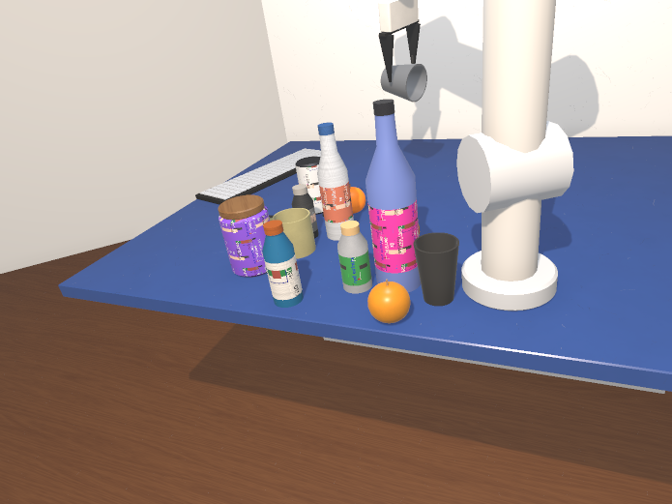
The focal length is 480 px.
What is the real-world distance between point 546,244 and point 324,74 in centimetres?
101.6

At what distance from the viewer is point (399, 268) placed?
2.483 ft

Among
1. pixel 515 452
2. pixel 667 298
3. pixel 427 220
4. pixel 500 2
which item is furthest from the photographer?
pixel 515 452

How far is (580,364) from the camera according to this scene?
0.596m

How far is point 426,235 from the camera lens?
0.737m

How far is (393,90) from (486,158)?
0.512m

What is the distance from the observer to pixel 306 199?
96.8cm

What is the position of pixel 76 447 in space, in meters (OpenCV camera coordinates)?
(-0.963, 0.725, 1.831)

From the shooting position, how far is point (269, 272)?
0.768 meters

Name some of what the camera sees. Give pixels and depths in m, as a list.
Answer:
- cup [437, 266]: 0.693 m
- keyboard [256, 178]: 1.362 m
- mug [298, 229]: 0.910 m

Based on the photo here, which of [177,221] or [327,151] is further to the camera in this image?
[177,221]

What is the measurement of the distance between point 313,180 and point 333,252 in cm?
21.4

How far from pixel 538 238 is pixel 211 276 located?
1.917 feet

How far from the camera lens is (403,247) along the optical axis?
2.428 ft

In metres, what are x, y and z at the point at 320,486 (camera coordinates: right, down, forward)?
(-0.048, 0.741, 1.535)

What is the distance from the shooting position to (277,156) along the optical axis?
1.601 m

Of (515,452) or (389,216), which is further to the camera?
(515,452)

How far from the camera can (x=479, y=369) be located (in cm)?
188.4
